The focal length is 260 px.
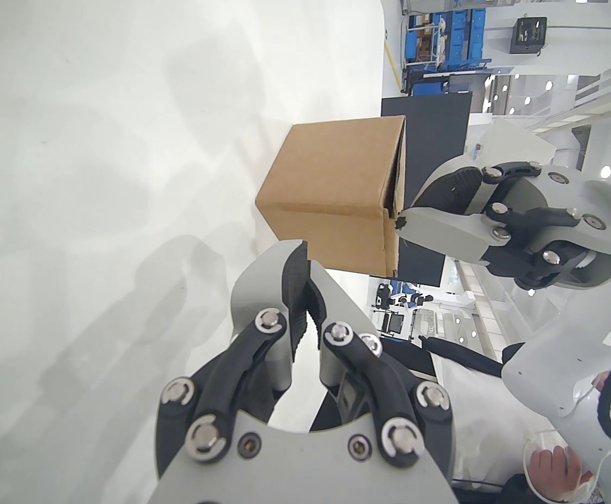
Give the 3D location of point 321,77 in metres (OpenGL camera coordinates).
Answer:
(0.015, 0.163, -0.245)

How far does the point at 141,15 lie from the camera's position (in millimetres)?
92

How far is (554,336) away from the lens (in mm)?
257

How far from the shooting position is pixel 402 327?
5.930 metres

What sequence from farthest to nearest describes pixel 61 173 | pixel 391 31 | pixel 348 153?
1. pixel 391 31
2. pixel 348 153
3. pixel 61 173

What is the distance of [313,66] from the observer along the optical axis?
0.228 m

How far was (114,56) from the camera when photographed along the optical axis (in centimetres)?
8.6

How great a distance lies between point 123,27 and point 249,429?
134 millimetres

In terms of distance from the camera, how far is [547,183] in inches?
5.73

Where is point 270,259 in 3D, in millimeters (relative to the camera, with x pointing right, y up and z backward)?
(-13, -3, -95)

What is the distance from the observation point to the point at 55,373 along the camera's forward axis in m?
0.077

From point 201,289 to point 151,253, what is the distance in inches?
1.39

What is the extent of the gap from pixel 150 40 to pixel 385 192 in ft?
0.416

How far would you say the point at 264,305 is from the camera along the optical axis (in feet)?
0.282

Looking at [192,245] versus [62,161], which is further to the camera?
[192,245]

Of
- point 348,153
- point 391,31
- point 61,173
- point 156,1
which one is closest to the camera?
point 61,173

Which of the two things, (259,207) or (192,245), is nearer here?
(192,245)

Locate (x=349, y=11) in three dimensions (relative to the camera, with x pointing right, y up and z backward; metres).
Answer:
(0.050, 0.274, -0.292)

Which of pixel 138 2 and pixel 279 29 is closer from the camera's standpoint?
pixel 138 2

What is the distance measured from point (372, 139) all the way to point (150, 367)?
17.9 cm

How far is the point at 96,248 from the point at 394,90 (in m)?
5.597

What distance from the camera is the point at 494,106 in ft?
19.447

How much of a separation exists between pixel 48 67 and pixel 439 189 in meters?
0.170
